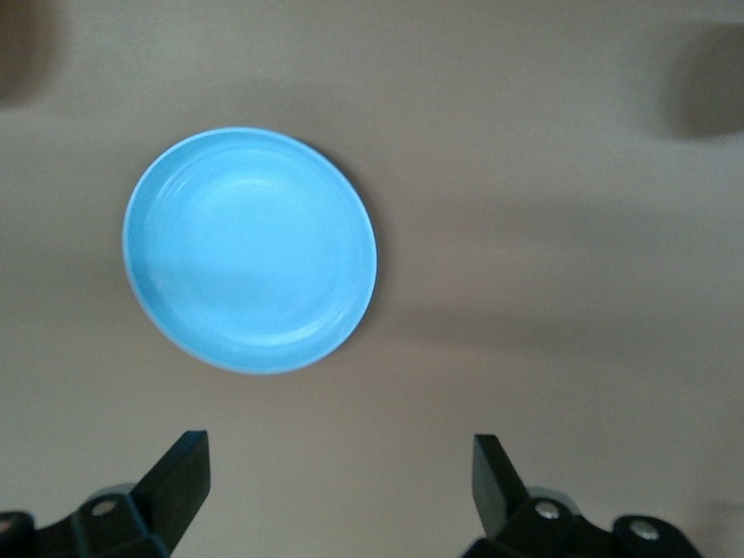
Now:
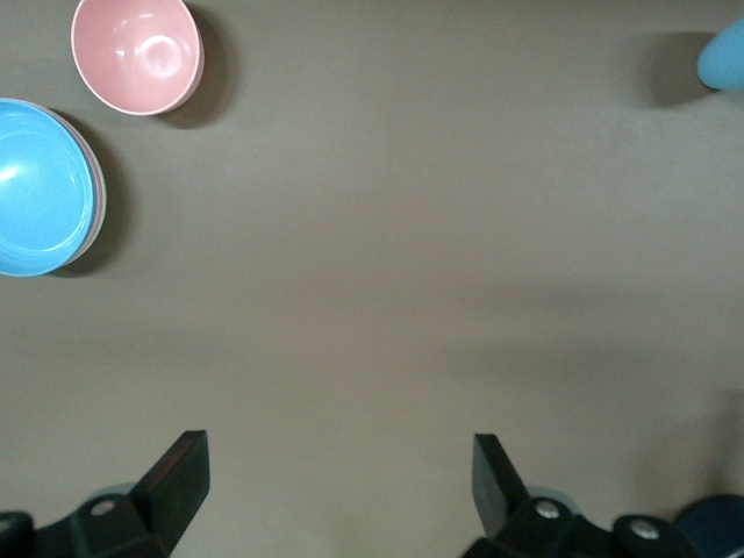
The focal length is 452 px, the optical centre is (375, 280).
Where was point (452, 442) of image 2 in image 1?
[365, 538]
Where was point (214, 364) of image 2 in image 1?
[55, 432]
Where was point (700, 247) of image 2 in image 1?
[710, 334]
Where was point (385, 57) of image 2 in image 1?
[284, 25]
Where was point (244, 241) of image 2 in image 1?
[83, 281]
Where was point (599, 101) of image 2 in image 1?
[602, 123]
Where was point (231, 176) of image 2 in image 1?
[57, 188]
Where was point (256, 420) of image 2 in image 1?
hidden
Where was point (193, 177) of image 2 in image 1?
out of view
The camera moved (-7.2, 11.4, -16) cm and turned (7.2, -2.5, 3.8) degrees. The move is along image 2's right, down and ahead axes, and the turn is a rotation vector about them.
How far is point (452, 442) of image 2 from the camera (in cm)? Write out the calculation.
In image 1: (365, 538)
Lens distortion: small
With the camera's turn undone = (365, 538) rotated by (-7.2, 2.5, -3.8) degrees = (405, 619)
Disparity in y = 619 - 442 = 177 px
Pixels from centre = 619 - 280 = 339 px
Depth = (focal length * move down - pixels from centre * move ahead) / disparity = (452 * 11.4 - 339 * (-16)) / 177 = (5152.8 - (-5424)) / 177 = 10576.8 / 177 = 59.8 cm
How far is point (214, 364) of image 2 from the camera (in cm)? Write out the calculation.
In image 1: (55, 432)
Lens distortion: small
With the camera's turn undone = (55, 432) rotated by (-7.2, 2.5, -3.8) degrees = (80, 514)
Disparity in y = 514 - 364 = 150 px
Pixels from centre = 514 - 280 = 234 px
Depth = (focal length * move down - pixels from centre * move ahead) / disparity = (452 * 11.4 - 234 * (-16)) / 150 = (5152.8 - (-3744)) / 150 = 8896.8 / 150 = 59.3 cm
